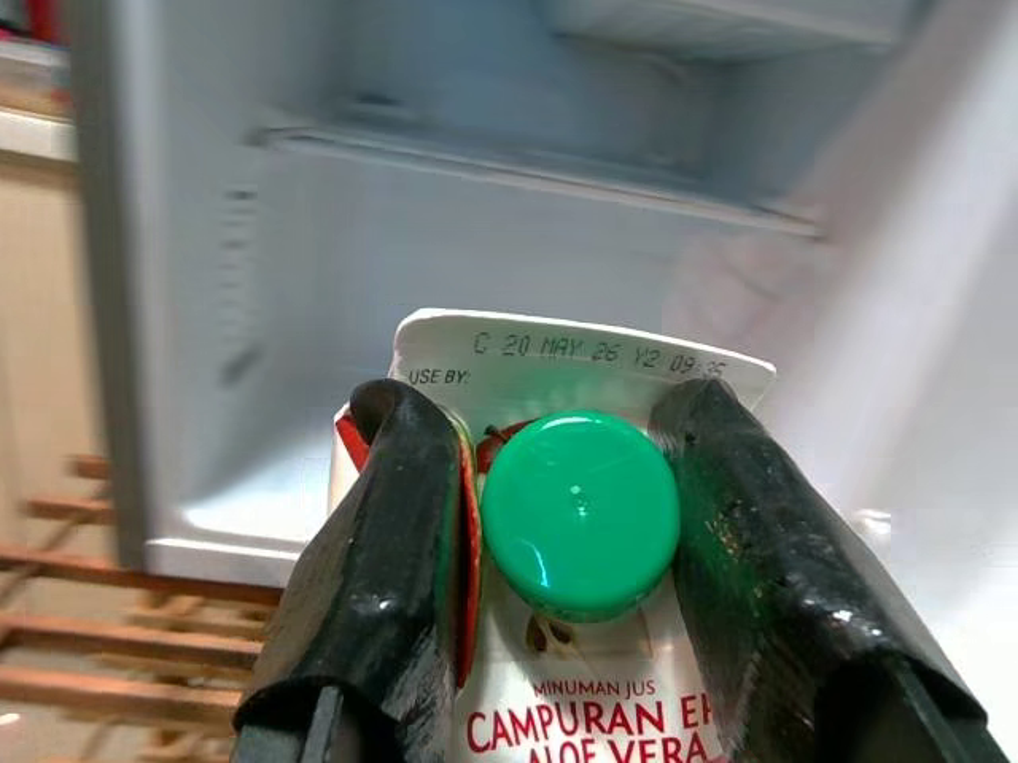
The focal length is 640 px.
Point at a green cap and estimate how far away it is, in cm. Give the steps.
Position in the image: (581, 499)
Opposite edges: (518, 434), (645, 593)
Apparent size = √((645 - 518)² + (593 - 434)²) = 203 px
True size ≈ 2.6 cm
Depth = focal length · true size / apparent size = 640 · 2.6 / 203 = 8.2 cm
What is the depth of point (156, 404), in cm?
29.2
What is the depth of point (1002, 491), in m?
0.232
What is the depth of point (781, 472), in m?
0.071
